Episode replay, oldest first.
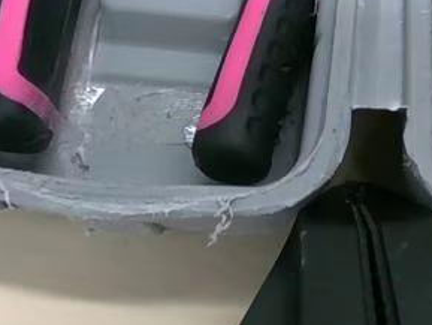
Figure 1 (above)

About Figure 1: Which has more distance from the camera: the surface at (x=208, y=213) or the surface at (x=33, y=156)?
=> surface at (x=33, y=156)
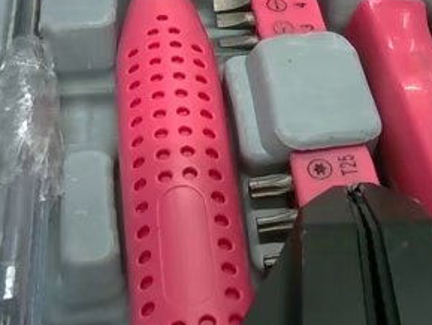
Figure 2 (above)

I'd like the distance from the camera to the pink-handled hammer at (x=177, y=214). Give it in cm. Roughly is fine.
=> 10
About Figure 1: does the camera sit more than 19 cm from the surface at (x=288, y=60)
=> no
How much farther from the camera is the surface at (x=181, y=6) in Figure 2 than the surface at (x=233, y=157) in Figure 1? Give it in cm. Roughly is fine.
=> 5
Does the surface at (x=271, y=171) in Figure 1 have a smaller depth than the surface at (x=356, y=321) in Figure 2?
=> no
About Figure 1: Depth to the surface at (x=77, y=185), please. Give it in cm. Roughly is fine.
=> 8
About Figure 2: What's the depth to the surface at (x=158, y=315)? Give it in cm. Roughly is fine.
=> 10
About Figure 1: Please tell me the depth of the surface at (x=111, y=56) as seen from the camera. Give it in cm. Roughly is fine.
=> 11
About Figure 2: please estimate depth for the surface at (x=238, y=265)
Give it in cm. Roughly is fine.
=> 10
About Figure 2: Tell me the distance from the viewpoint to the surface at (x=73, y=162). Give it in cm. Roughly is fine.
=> 11
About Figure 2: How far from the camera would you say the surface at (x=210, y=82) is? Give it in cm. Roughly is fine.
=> 12
